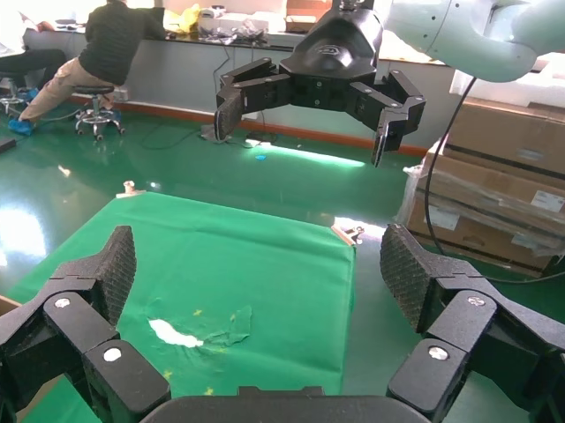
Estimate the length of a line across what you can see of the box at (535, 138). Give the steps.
Physical size: about 28.9 cm
Opposite edges: (525, 177), (543, 109)
Size in pixels = sqrt((543 - 525)^2 + (177 - 109)^2) = 70 px
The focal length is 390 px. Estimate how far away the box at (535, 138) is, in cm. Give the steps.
Depth = focal length * physical size / size in pixels = 390 * 28.9 / 70 = 161.0 cm
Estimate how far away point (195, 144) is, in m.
3.168
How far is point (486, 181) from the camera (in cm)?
174.1
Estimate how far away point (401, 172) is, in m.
2.821
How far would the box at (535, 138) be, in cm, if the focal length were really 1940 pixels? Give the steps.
Depth = focal length * physical size / size in pixels = 1940 * 28.9 / 70 = 800.9 cm
